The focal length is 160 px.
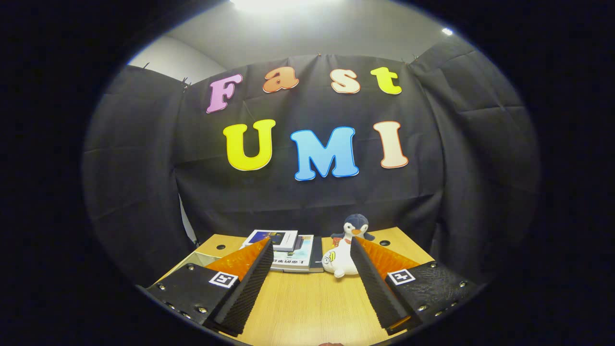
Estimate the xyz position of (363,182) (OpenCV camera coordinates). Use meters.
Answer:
(0.284, 0.023, 0.836)

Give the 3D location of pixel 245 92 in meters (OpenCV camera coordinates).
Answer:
(-0.425, -0.634, 0.797)

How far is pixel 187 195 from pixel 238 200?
16.63 inches

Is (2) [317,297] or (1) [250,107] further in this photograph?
(1) [250,107]

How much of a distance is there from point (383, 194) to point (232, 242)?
902 mm

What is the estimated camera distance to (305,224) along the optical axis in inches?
35.00

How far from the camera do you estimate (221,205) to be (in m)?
0.86

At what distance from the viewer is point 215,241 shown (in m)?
0.74

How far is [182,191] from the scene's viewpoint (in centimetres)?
83.7

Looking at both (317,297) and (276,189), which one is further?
(276,189)

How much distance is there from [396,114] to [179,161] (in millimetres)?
1466

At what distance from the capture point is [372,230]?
2.735 ft

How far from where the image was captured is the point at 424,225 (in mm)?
750

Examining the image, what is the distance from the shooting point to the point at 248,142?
83.7 centimetres

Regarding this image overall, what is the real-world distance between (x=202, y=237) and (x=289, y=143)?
3.268 ft

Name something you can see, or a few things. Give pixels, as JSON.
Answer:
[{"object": "bench", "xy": [307, 307]}, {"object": "toy penguin", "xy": [347, 247]}]

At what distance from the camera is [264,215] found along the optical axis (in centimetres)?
88.3
